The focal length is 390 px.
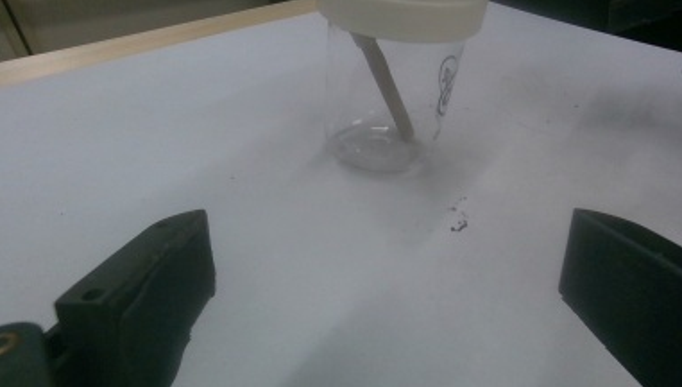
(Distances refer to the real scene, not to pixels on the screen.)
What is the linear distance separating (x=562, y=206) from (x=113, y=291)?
0.233 metres

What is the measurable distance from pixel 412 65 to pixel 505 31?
347mm

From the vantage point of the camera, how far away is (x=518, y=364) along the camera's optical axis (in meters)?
0.151

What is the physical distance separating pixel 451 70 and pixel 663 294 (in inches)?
6.02

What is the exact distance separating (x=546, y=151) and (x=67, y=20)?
1.460 metres

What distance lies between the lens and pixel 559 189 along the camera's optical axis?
0.237m

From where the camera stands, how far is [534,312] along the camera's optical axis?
16.9 cm

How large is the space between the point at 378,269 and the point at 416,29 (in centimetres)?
10.8

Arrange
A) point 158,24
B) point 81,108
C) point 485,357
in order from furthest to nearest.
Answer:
point 158,24, point 81,108, point 485,357

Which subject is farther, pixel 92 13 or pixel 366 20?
pixel 92 13

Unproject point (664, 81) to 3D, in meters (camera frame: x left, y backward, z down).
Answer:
(-0.317, -0.374, -0.110)

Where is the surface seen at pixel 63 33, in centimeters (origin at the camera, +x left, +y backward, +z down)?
(86.1, -122.2, -49.8)

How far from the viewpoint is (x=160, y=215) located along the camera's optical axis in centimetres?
20.1

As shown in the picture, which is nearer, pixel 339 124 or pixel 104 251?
pixel 104 251

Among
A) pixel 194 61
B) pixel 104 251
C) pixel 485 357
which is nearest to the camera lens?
pixel 485 357

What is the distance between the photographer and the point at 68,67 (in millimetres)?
360

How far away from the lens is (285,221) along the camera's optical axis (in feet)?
0.667

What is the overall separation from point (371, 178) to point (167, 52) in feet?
0.773

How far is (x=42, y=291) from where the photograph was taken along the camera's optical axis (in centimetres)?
16.4

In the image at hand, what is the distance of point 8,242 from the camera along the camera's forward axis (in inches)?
7.15

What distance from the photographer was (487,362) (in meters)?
0.151

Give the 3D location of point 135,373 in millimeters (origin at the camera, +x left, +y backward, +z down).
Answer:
(33, -62, 29)

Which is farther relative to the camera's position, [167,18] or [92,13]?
[167,18]
